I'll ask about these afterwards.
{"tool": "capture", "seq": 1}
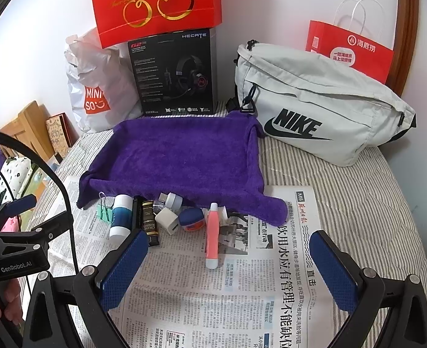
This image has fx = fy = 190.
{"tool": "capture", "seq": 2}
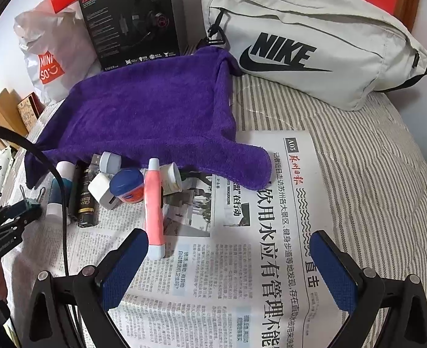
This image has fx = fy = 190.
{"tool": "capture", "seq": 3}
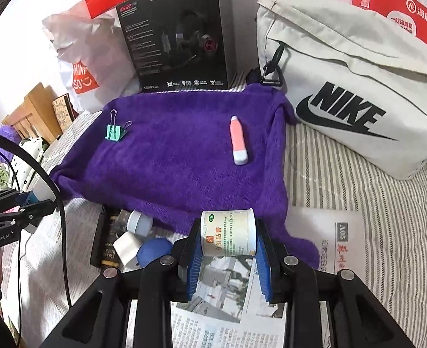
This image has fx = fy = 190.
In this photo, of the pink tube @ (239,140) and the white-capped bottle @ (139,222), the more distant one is the pink tube.
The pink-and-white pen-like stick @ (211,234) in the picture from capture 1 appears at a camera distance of 24.2 cm.
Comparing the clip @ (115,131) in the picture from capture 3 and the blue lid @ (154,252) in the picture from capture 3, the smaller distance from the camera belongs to the blue lid.
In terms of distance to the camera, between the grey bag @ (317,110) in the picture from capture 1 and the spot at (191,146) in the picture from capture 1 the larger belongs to the spot at (191,146) in the picture from capture 1.
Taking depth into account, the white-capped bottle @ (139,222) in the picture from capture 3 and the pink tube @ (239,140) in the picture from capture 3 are 15.2 cm apart.
